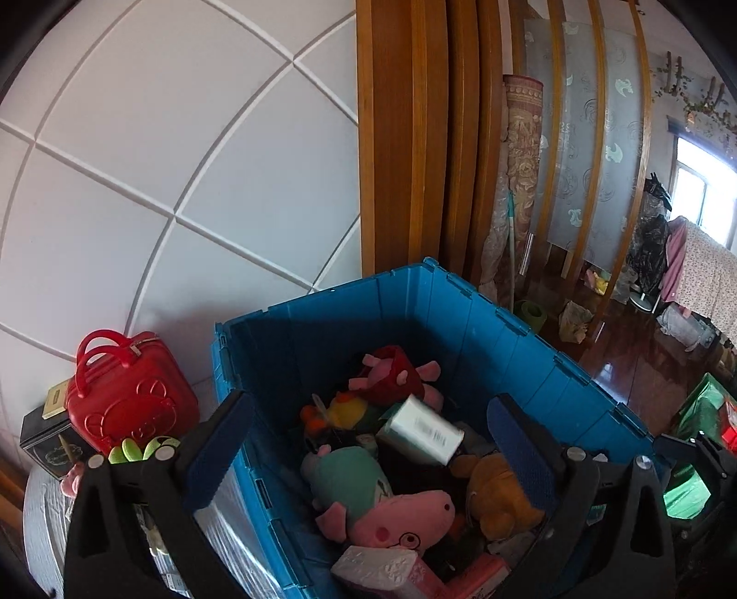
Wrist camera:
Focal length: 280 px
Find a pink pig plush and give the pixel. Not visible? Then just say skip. (401, 512)
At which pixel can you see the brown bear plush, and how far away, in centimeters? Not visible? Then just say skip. (502, 493), 24.3 cm
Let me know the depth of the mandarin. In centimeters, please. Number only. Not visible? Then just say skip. skip
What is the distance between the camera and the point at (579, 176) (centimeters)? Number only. 86.2
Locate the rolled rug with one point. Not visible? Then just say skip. (516, 184)
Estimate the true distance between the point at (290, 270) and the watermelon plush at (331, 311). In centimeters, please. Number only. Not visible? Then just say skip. skip
